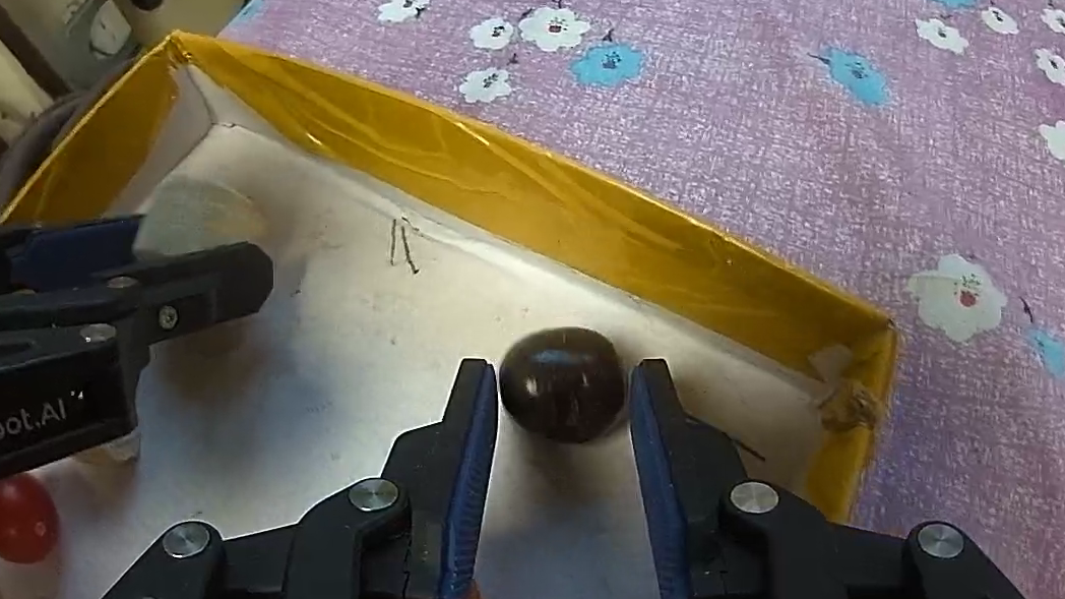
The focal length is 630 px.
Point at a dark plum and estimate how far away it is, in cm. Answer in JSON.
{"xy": [565, 384], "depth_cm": 12.0}
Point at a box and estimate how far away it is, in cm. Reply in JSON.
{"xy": [563, 189], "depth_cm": 13.1}
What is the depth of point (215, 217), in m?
0.15
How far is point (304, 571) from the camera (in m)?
0.06
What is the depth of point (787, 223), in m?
0.16
